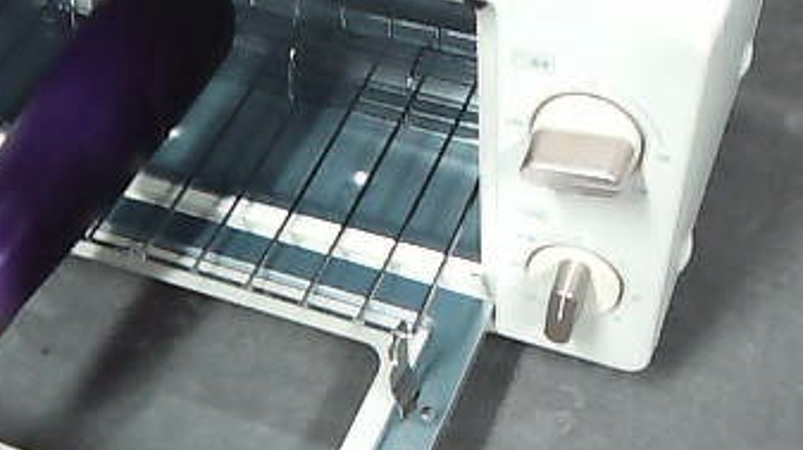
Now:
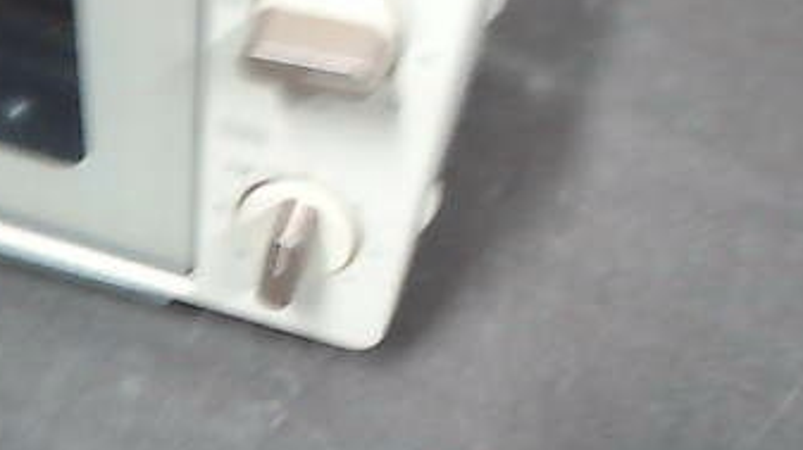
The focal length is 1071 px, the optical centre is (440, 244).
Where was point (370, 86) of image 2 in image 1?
[621, 184]
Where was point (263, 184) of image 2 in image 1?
[545, 248]
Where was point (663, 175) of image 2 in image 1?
out of view
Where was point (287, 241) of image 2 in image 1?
[565, 293]
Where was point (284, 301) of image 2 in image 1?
[565, 337]
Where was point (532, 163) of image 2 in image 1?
[789, 197]
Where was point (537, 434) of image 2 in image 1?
[791, 444]
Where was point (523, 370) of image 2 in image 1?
[778, 387]
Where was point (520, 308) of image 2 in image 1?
[776, 332]
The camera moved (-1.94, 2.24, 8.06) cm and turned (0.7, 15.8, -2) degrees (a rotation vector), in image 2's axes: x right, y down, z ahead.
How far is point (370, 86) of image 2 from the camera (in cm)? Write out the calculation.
Same point in image 1: (621, 184)
Lens distortion: small
Corrected for the turn = (621, 184) rotated by (-0.7, -15.8, 2) degrees = (325, 199)
Parallax in y = 199 − 86 = 113 px
Pixels from centre = 199 − 244 = -45 px
Depth = (focal length × move down − pixels from centre × move ahead) ÷ parallax = (1071 × 2.24 − (-45) × 8.06) ÷ 113 = (2399.04 − (-362.7)) ÷ 113 = 2761.74 ÷ 113 = 24.4 cm
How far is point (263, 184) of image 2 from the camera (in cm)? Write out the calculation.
Same point in image 1: (545, 248)
Lens distortion: small
Corrected for the turn = (545, 248) rotated by (-0.7, -15.8, 2) degrees = (247, 260)
Parallax in y = 260 − 184 = 76 px
Pixels from centre = 260 − 244 = 16 px
Depth = (focal length × move down − pixels from centre × move ahead) ÷ parallax = (1071 × 2.24 − 16 × 8.06) ÷ 76 = (2399.04 − 128.96) ÷ 76 = 2270.08 ÷ 76 = 29.9 cm
